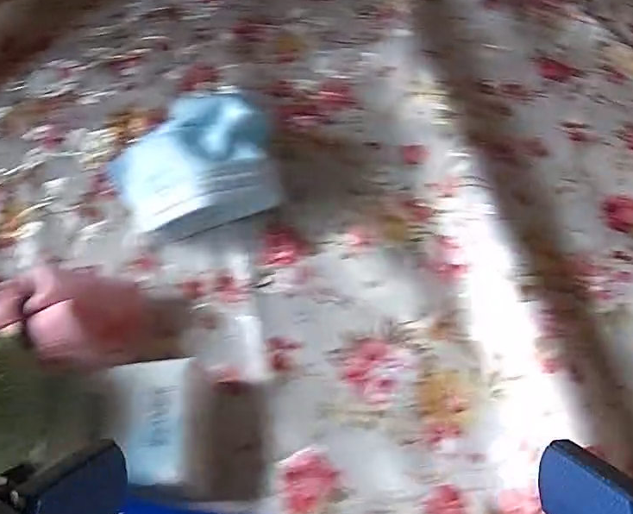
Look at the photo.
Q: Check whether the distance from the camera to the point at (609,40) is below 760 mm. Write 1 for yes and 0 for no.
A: 1
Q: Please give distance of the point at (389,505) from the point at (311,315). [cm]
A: It comes to 9.0 cm.
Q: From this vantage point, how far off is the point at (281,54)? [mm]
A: Looks like 383 mm.
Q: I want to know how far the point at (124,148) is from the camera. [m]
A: Somewhere near 0.353 m.
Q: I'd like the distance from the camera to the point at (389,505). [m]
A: Roughly 0.222 m from the viewpoint.
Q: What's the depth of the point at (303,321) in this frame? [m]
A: Maybe 0.276 m.
